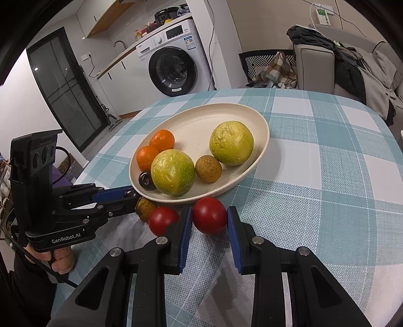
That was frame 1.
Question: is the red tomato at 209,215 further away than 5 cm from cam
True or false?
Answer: true

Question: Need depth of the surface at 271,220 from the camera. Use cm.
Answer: 13.5 cm

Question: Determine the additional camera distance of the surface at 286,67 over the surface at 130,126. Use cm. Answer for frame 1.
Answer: 62.1 cm

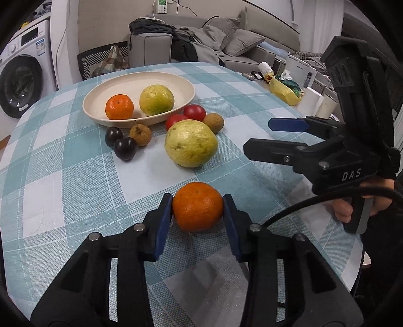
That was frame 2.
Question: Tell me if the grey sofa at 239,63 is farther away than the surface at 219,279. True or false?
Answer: true

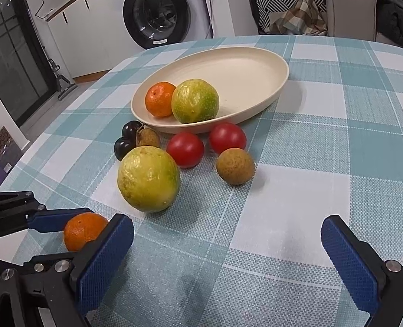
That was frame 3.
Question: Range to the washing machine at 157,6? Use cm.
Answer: 127.5 cm

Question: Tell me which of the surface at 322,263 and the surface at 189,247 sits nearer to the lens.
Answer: the surface at 322,263

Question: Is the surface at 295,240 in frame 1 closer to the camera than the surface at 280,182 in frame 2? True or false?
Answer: true

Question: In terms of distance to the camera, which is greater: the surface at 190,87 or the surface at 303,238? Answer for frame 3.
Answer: the surface at 190,87

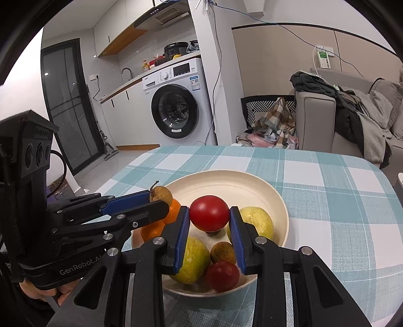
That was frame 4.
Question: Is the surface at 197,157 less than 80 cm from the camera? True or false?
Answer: true

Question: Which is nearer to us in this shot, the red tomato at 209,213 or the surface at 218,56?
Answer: the red tomato at 209,213

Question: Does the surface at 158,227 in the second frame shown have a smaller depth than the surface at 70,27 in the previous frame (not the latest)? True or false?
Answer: true

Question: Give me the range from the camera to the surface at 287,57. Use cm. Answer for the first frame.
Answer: 104.4 cm

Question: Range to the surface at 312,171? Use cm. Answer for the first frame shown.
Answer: 15.4 cm

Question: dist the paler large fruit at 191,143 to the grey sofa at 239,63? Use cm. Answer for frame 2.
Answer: 168.0 cm

